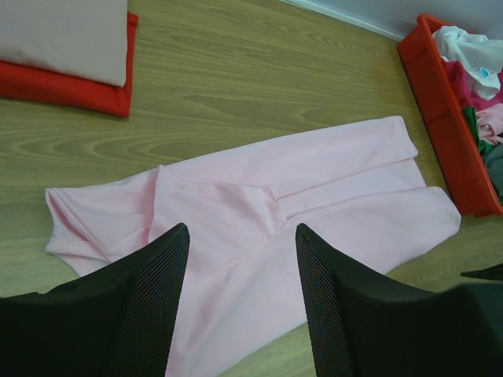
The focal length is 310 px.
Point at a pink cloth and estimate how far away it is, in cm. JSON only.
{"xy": [348, 181], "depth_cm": 48.0}
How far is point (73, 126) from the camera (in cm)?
31.9
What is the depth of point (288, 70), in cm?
50.0
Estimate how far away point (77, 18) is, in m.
0.32
